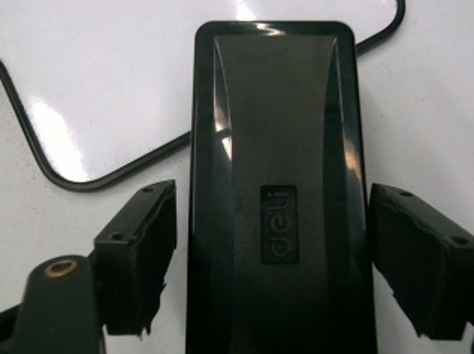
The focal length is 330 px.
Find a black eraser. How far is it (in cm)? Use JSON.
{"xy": [274, 187], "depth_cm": 8.9}
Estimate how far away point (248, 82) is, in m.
0.097
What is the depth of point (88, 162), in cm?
12.2
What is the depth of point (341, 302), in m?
0.082
